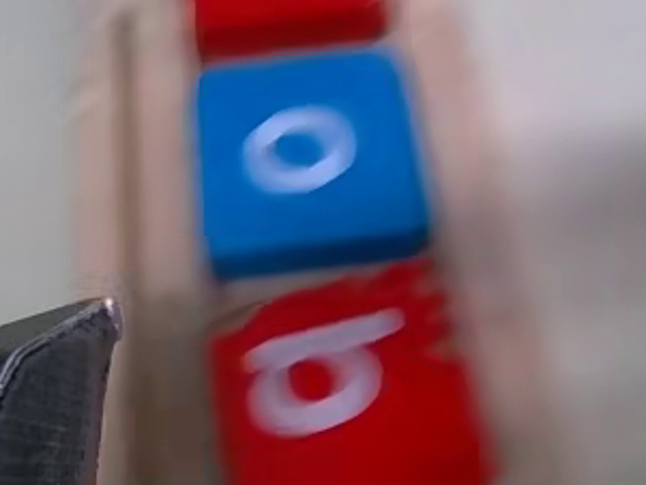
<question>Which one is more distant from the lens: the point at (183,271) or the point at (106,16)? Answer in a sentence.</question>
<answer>Of the two, the point at (183,271) and the point at (106,16), the farther is the point at (106,16).</answer>
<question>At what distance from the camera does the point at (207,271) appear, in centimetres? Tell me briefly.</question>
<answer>From the lens, the point at (207,271) is about 11.3cm away.</answer>
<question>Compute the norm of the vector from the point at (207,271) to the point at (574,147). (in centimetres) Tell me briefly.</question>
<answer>The point at (207,271) and the point at (574,147) are 5.6cm apart.</answer>
